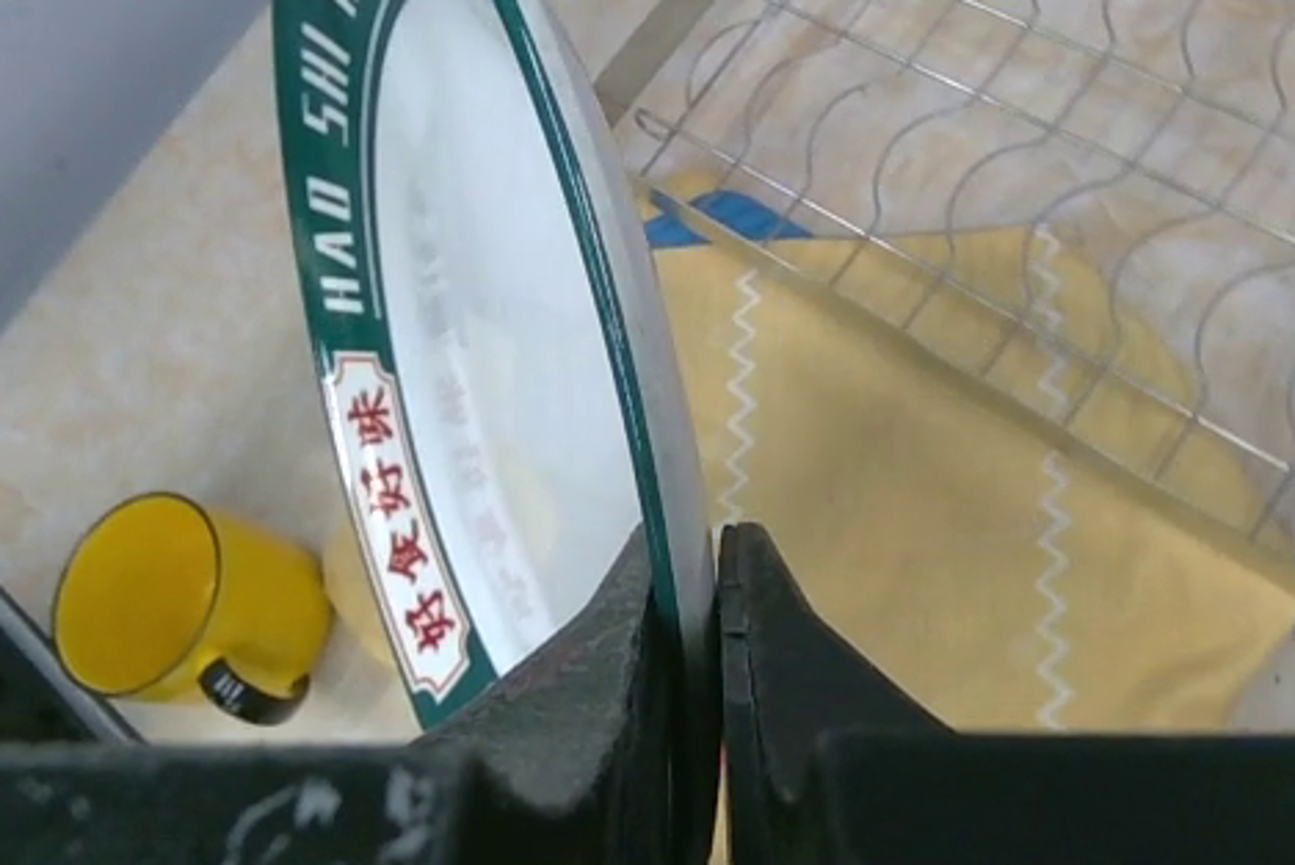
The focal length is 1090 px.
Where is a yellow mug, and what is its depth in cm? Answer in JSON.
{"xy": [161, 554], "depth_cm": 50.0}
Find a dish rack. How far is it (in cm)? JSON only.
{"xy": [1266, 62], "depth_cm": 49.3}
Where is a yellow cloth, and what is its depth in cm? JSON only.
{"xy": [984, 559], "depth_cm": 43.0}
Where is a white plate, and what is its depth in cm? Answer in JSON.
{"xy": [503, 399], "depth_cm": 22.3}
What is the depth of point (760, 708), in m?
0.082
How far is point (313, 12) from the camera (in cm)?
21.5
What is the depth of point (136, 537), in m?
0.490
